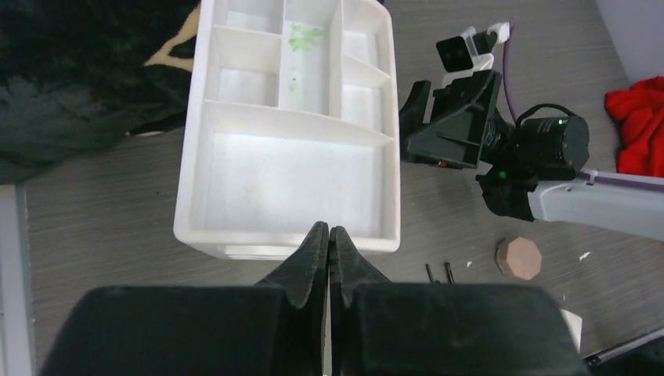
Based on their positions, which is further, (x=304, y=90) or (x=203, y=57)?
(x=304, y=90)

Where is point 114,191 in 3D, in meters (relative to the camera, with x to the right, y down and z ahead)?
(-0.289, 0.002, 0.447)

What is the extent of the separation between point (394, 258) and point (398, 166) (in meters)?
0.251

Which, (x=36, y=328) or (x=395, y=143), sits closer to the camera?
(x=395, y=143)

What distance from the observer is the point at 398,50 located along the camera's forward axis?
605mm

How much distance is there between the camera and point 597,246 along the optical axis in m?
0.606

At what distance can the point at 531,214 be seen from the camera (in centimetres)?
42.8

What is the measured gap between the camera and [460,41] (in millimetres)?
369

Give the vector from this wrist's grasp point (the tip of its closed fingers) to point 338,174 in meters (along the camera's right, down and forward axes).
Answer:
(0.009, -0.032, 0.154)

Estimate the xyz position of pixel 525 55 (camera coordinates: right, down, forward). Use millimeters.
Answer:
(391, -272, 675)

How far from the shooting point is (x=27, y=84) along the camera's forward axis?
304mm

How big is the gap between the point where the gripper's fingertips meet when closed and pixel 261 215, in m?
0.141

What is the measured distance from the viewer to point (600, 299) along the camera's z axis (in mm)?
580

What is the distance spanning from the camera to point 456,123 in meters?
0.337

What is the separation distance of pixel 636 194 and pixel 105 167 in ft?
2.043

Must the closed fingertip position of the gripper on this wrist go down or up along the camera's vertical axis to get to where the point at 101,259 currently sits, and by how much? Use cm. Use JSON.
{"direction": "down", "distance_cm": 7.0}

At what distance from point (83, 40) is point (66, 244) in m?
0.261

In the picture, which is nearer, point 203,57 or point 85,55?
point 203,57

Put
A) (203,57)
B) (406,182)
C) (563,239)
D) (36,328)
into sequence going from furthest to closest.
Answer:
(563,239)
(406,182)
(36,328)
(203,57)

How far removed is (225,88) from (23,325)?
1.252ft

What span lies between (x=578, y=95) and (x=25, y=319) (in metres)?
0.977

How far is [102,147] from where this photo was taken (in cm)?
45.5

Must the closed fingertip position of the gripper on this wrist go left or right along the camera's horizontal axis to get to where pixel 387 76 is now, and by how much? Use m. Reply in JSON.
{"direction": "right", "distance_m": 0.055}

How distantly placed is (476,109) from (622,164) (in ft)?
1.734

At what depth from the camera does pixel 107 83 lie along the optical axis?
1.107 ft

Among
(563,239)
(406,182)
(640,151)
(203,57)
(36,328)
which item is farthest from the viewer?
(640,151)

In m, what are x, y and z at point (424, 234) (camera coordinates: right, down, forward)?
(0.147, 0.070, 0.535)
